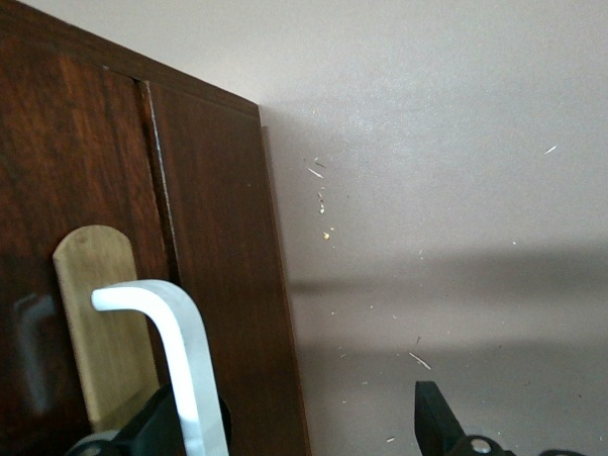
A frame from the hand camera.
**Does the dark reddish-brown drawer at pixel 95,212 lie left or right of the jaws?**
left

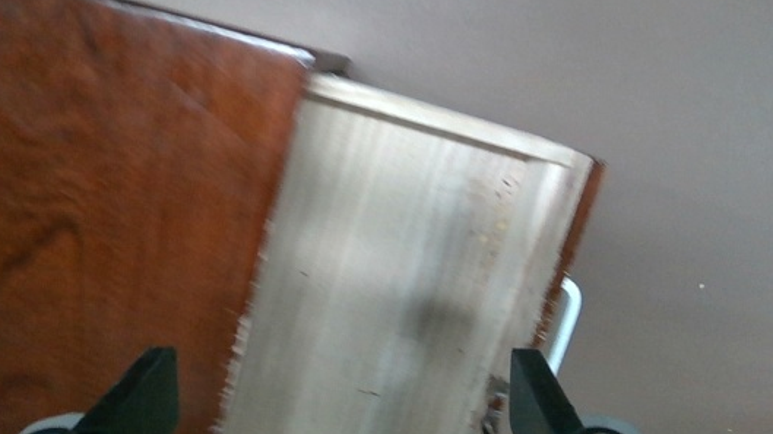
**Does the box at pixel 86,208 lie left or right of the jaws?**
left

